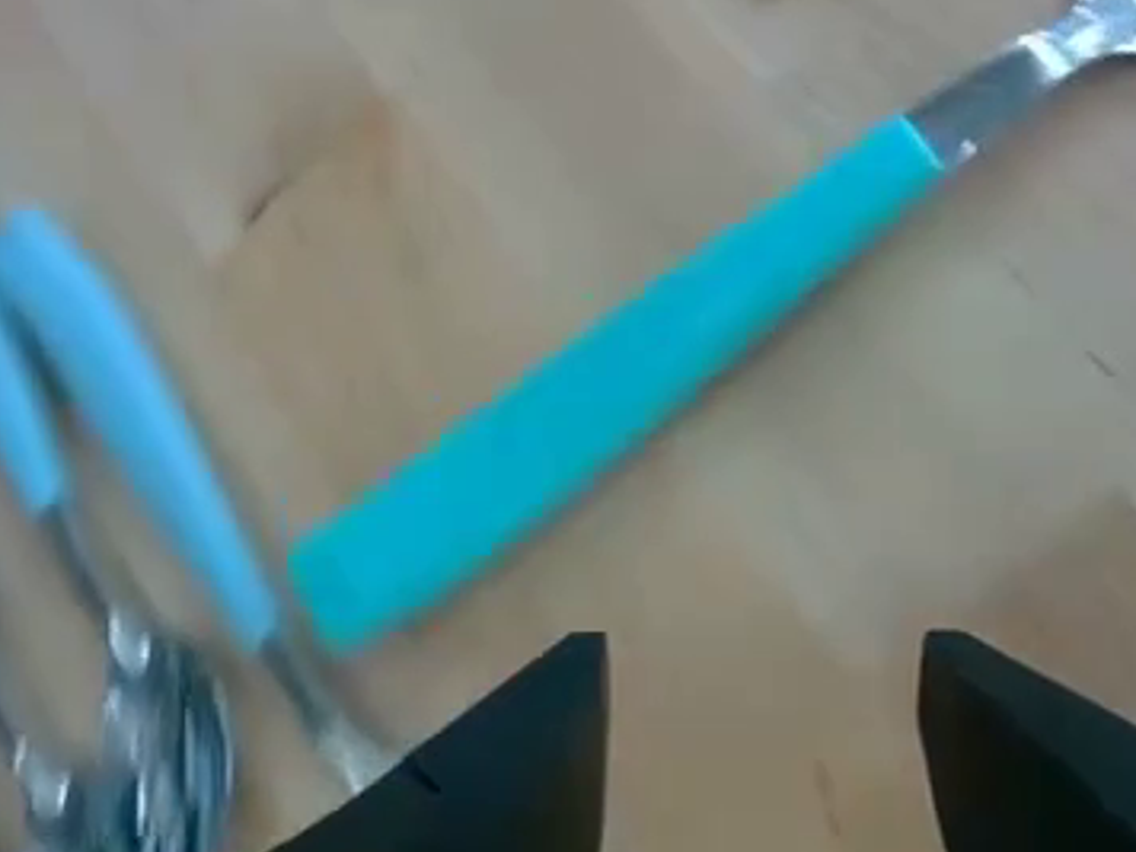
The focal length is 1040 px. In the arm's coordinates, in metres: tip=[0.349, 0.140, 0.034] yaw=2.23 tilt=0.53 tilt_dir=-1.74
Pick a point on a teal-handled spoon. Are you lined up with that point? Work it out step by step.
Teal-handled spoon: at (630, 358)
Where the gripper would land: (869, 657)
Error right in the image ≈ -0.031 m
Error up in the image ≈ 0.042 m
Image right, in the arm's axes = (cos(yaw), sin(yaw)) = (cos(2.23), sin(2.23)) = (-0.612, 0.790)
Image up, in the arm's axes = (-sin(yaw), cos(yaw)) = (-0.790, -0.612)
Move = error right * image right + error up * image up = -0.031 * (-0.612, 0.790) + 0.042 * (-0.790, -0.612) = (-0.014, -0.050) m
New position = tip + move = (0.349, 0.140) + (-0.014, -0.050) = (0.335, 0.090) m
Distance to move = sqrt((-0.014)^2 + (-0.050)^2) = 0.052 m
Lined up (within 0.02 m)? 0.052 >= 0.02, so no
